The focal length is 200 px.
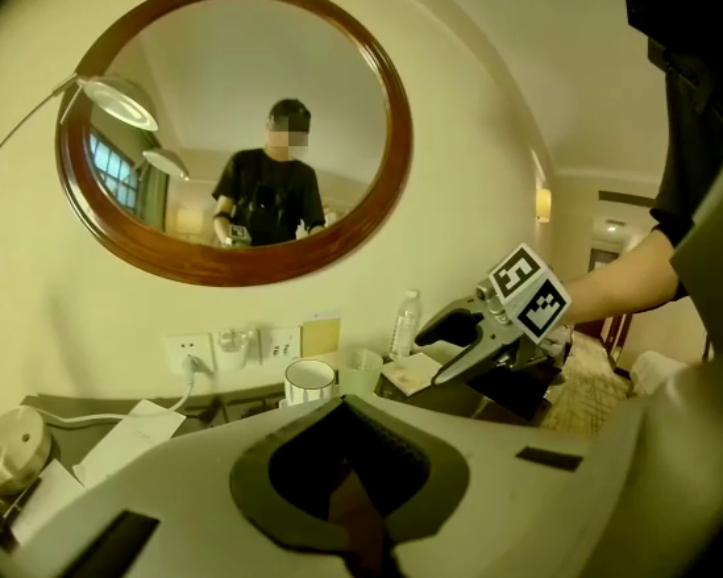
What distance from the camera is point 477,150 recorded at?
73.3cm

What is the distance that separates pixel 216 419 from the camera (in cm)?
27.2

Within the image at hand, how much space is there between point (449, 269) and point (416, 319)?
238 millimetres

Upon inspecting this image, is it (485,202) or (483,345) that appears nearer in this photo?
(483,345)

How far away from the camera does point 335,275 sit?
45.8 cm

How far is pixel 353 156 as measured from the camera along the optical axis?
413 millimetres

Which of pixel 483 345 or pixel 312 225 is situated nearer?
pixel 483 345

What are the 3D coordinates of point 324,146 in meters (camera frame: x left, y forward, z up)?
(0.072, 0.370, 0.304)

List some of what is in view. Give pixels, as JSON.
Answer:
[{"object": "oval mirror", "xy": [236, 134]}]

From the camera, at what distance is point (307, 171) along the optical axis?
36.2 cm

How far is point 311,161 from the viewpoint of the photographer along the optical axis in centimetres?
36.1

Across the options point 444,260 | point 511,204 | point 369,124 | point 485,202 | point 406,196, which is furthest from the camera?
point 511,204

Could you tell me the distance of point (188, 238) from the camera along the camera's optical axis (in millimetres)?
259

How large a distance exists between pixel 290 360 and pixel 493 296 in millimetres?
415

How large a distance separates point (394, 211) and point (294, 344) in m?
0.426

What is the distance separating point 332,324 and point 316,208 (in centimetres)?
27.1

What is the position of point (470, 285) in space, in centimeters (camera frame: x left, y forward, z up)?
(-50.9, 88.1, 2.1)

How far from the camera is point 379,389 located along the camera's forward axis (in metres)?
0.461
